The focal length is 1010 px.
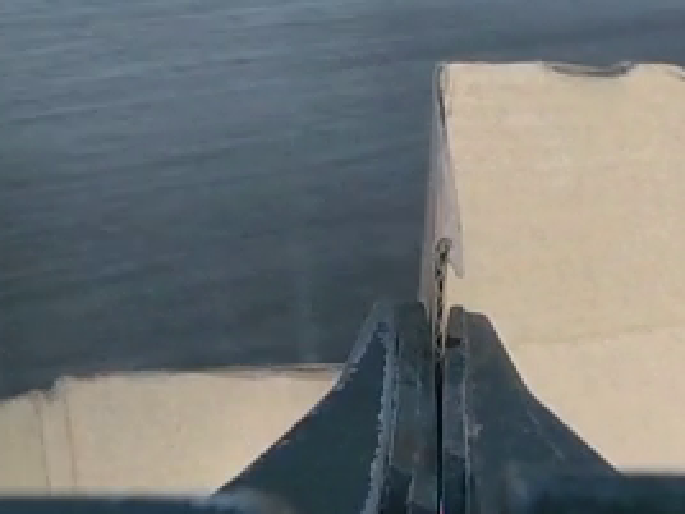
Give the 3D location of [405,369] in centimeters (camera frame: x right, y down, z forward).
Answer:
(0.7, 1.2, 11.3)

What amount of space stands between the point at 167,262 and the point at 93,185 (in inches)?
1.04

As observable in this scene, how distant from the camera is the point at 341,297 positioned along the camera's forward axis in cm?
27.1

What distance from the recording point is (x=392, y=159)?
0.27 m

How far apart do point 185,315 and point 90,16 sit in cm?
7.8

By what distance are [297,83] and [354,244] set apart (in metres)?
0.04

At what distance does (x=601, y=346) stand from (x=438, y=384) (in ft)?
0.51

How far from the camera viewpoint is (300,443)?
9.3cm

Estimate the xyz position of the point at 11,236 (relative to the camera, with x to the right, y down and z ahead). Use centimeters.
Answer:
(-8.1, -0.5, 25.7)

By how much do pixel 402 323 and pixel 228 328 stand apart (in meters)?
0.14

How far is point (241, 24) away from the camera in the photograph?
0.26 meters

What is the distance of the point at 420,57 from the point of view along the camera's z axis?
0.26 meters

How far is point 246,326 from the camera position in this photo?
0.881 ft

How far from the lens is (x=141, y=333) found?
0.870ft

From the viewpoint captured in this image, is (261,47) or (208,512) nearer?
(208,512)

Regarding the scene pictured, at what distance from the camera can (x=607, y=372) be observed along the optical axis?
0.852 ft

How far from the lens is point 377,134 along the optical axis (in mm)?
266

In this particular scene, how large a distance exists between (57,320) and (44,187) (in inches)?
1.32

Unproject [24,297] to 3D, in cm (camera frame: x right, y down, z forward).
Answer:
(-7.8, 1.0, 26.0)
